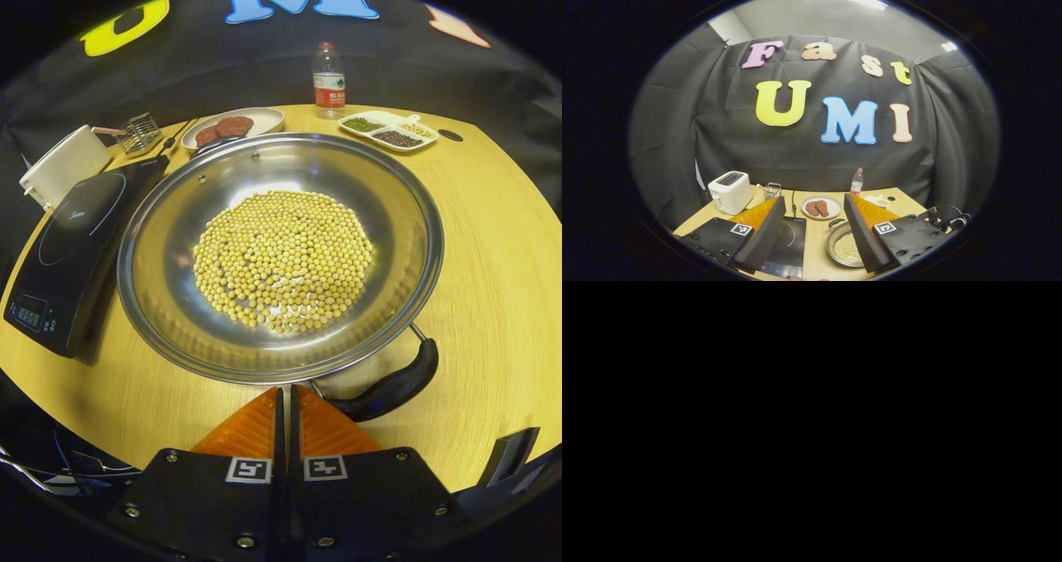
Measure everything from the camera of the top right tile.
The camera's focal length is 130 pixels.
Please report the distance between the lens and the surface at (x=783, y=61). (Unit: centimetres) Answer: 66.7
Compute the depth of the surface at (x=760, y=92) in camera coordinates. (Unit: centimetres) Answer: 67.8
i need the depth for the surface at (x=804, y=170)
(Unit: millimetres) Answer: 737
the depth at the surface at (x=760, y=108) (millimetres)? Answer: 693
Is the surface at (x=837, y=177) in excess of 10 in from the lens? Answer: Yes
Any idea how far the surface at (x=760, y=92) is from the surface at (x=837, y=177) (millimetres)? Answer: 770
